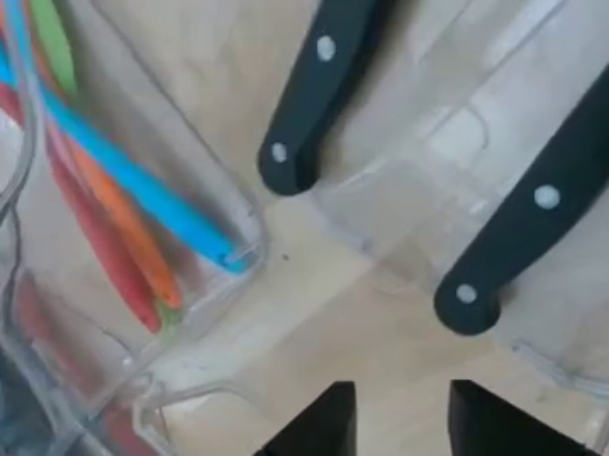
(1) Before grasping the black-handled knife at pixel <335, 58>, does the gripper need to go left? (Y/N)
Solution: Y.
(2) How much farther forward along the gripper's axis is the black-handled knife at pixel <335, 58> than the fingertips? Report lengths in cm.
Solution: 6.9 centimetres.
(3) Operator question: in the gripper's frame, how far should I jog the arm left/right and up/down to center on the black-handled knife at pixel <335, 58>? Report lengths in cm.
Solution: 1.4 centimetres to the left; 6.7 centimetres up.
